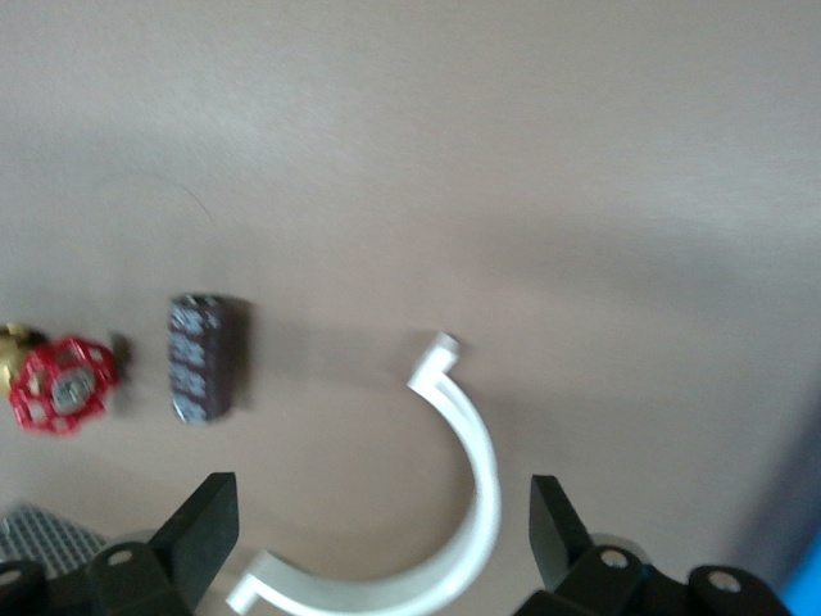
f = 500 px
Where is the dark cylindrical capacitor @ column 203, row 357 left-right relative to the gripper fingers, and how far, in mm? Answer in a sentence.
With respect to the gripper tips, the lateral displacement of the dark cylindrical capacitor @ column 203, row 357 is 92 millimetres to the left.
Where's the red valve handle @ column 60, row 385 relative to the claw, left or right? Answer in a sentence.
To line up with the red valve handle @ column 60, row 385, the gripper must shift left.
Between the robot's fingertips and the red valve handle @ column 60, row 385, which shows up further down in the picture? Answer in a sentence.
In the picture, the robot's fingertips appear further down.
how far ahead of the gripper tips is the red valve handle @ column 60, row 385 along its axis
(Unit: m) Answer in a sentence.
Along the gripper's pointing direction, the red valve handle @ column 60, row 385 lies ahead of the fingertips by 0.078 metres.
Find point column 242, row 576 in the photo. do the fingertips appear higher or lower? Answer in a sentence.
The fingertips are higher in the photo.
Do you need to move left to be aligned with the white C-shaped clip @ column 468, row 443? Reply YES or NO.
NO.
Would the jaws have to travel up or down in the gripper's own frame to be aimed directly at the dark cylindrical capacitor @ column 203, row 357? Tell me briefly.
It's up.
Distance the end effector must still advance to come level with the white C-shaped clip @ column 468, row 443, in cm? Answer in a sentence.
In the pointing direction, the distance still to close between the jaws and the white C-shaped clip @ column 468, row 443 is 7.6 centimetres.
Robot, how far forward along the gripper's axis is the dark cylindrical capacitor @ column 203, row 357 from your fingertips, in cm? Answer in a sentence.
Projected onto the approach axis, the distance from the fingertips to the dark cylindrical capacitor @ column 203, row 357 comes to 7.8 centimetres.
